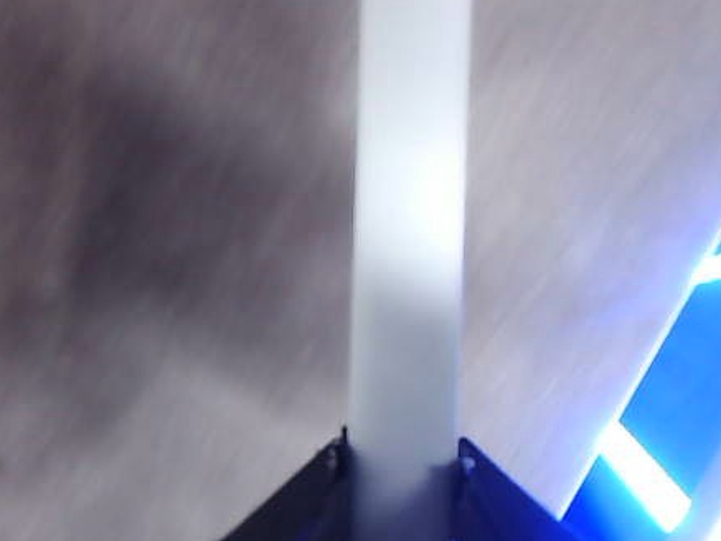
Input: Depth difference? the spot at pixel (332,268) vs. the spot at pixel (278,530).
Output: 122 millimetres
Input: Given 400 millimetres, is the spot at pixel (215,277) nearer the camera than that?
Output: Yes
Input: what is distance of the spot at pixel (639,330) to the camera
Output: 214 millimetres
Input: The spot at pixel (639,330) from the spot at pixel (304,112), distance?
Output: 116 millimetres
